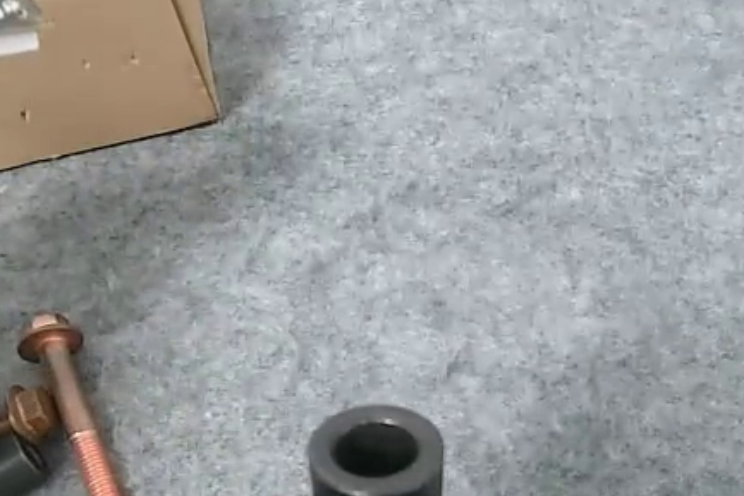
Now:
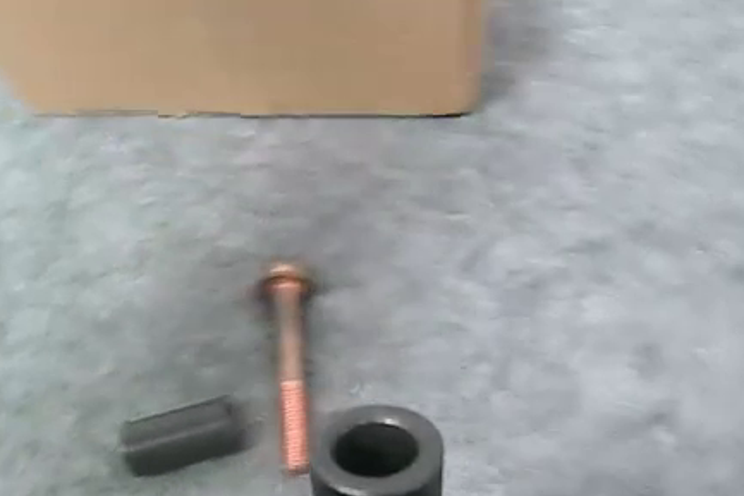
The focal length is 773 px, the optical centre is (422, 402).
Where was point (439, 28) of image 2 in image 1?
[153, 44]
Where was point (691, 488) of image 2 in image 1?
[499, 422]
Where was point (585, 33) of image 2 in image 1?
[318, 14]
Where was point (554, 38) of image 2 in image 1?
[290, 25]
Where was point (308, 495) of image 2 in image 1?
out of view
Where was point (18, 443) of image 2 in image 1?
out of view
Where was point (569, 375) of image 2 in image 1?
[367, 347]
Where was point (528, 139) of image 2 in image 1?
[282, 131]
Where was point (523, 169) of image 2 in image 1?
[283, 161]
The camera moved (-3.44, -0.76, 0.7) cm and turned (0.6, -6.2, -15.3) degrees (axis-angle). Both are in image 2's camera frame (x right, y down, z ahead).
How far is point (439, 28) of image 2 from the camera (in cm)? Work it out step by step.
Match in image 1: (153, 44)
Lens distortion: small
Corrected for the turn = (153, 44) rotated by (-0.6, 6.2, 15.3) degrees = (342, 17)
Shift in x = 342 - 439 = -97 px
Pixels from centre = 342 - 422 = -80 px
Depth = (focal length * move right - pixels from centre * move ahead) / shift = (773 * (-3.44) - (-80) * 0.7) / (-97) = (-2659.12 - (-56)) / (-97) = -2603.12 / (-97) = 26.8 cm
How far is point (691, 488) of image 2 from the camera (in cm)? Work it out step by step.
Match in image 1: (499, 422)
Lens distortion: small
Corrected for the turn = (499, 422) rotated by (-0.6, 6.2, 15.3) degrees = (574, 462)
Shift in x = 574 - 691 = -117 px
Pixels from centre = 574 - 422 = 152 px
Depth = (focal length * move right - pixels from centre * move ahead) / shift = (773 * (-3.44) - 152 * 0.7) / (-117) = (-2659.12 - 106.4) / (-117) = -2765.52 / (-117) = 23.6 cm
